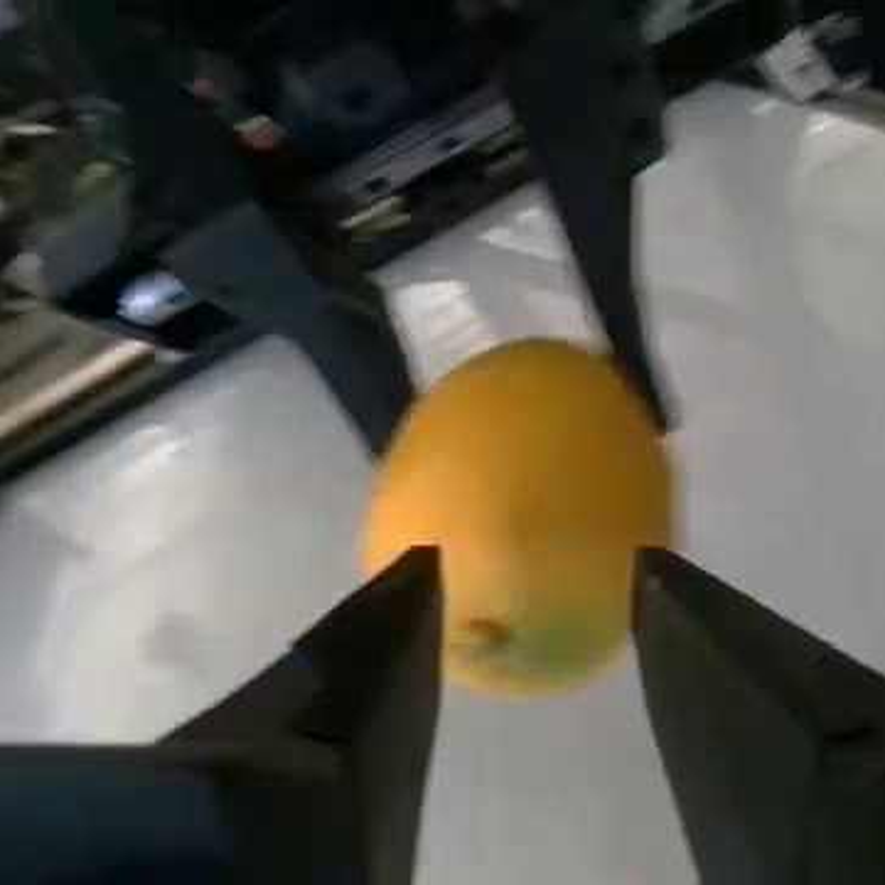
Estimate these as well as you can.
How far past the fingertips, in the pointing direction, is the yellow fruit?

0.020 metres

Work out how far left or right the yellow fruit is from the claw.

left 0.002 metres

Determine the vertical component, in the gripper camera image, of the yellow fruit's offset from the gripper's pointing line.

up 0.009 metres

